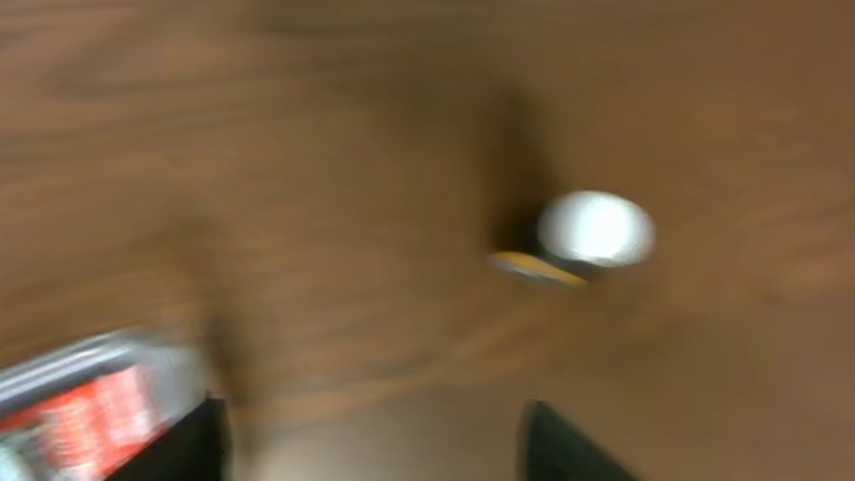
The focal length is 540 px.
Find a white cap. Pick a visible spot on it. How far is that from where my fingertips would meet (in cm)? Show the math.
Where the fingertips would meet: at (371, 443), depth ≈ 9.5 cm
White cap: at (595, 229), depth ≈ 23.8 cm
Ahead = object depth - fingertip depth = 23.8 - 9.5 = 14.3 cm
Right of the fingertips ≈ 9.8 cm
Down from the fingertips ≈ -4.2 cm
Straight-line distance = √(ahead² + right² + down²) = √(14.3² + 9.8² + (-4.2)²) = 17.8 cm
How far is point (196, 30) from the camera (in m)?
0.359
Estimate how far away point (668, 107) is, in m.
0.367
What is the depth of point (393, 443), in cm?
33.0
